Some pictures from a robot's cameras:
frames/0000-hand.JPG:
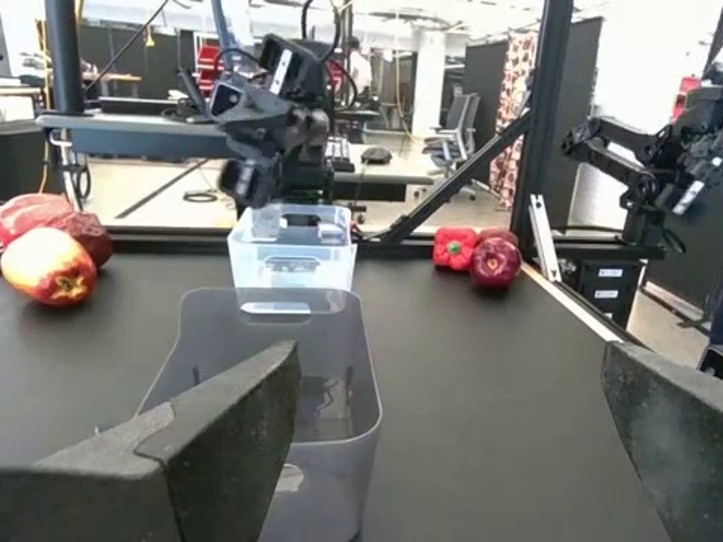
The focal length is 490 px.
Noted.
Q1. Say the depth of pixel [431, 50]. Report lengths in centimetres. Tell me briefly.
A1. Around 409.1 centimetres.

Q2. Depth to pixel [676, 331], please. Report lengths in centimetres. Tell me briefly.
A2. Approximately 252.0 centimetres.

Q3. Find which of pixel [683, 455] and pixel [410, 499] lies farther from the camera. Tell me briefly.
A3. Pixel [410, 499] is deeper.

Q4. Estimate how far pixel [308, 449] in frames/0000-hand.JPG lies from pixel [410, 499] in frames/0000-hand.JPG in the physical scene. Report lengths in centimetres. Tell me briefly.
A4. approx 11.5 centimetres

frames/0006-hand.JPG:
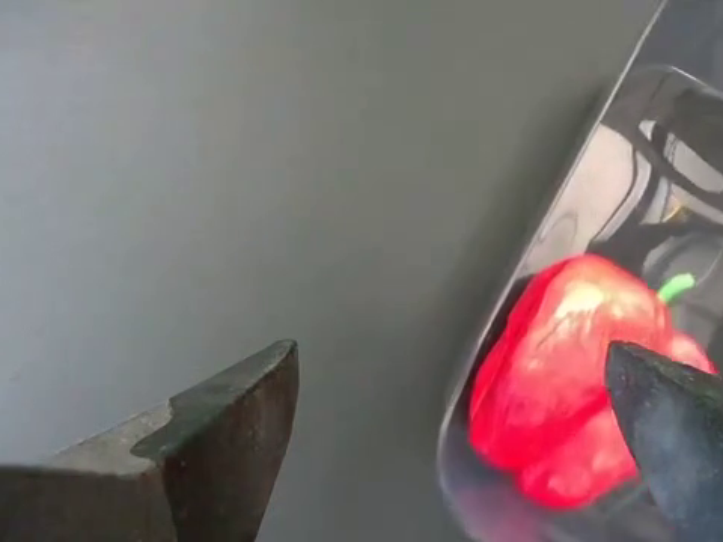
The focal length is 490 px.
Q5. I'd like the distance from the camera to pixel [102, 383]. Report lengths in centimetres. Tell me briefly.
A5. About 20.3 centimetres from the camera.

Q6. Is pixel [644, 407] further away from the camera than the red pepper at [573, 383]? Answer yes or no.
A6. No.

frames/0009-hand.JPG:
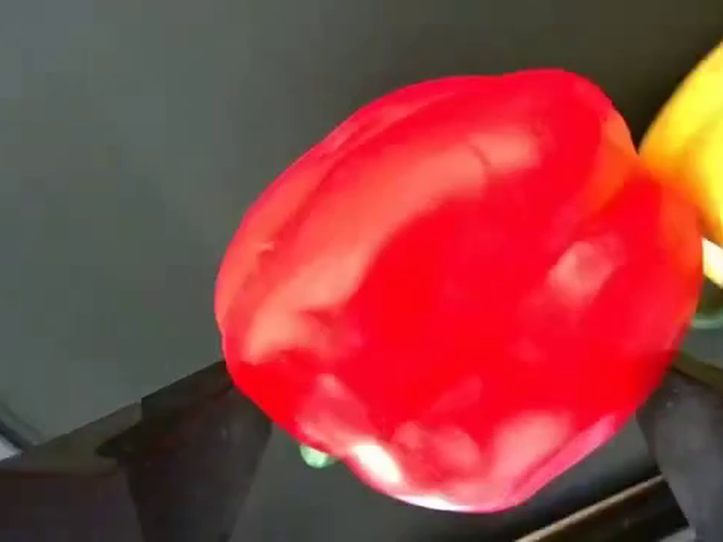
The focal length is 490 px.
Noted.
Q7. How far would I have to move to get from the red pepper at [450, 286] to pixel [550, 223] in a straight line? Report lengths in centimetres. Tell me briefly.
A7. Best guess: 1.7 centimetres.

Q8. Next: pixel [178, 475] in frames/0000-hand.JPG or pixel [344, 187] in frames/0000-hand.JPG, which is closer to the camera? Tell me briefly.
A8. That would be pixel [178, 475] in frames/0000-hand.JPG.

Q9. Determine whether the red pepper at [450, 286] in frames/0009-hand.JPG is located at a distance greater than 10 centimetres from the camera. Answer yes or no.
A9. No.

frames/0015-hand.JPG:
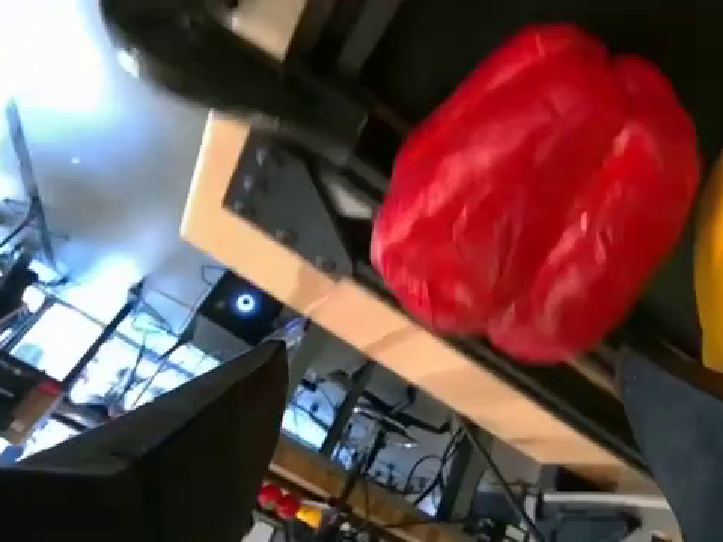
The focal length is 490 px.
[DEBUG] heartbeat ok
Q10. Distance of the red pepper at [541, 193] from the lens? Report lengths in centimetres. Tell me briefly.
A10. The camera is 9.8 centimetres from the red pepper at [541, 193].

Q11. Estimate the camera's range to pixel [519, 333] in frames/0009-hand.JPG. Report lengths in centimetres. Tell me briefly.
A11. Around 7.0 centimetres.

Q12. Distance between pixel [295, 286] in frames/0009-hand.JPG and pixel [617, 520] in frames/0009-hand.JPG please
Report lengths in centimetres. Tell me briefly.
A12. 16.8 centimetres or so.

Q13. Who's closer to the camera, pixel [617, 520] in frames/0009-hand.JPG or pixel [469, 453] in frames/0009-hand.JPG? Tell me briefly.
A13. Pixel [469, 453] in frames/0009-hand.JPG is in front.

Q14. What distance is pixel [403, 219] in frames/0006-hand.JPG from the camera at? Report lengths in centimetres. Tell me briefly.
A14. 20.6 centimetres or so.

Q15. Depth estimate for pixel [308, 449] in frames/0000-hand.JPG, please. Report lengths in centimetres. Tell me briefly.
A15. Approximately 23.8 centimetres.

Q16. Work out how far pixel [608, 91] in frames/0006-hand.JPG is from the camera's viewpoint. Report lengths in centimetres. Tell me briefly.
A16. Somewhere near 19.9 centimetres.

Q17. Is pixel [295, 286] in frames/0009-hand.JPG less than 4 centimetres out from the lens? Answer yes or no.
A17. No.

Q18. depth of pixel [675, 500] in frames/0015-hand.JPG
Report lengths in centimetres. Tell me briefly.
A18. 8.1 centimetres, roughly.

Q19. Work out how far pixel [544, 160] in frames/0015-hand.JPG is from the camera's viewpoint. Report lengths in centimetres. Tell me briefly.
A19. Roughly 9.5 centimetres.

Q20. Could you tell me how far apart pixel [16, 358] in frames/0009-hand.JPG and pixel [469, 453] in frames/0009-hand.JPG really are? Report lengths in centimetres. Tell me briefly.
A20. My estimate is 13.3 centimetres.

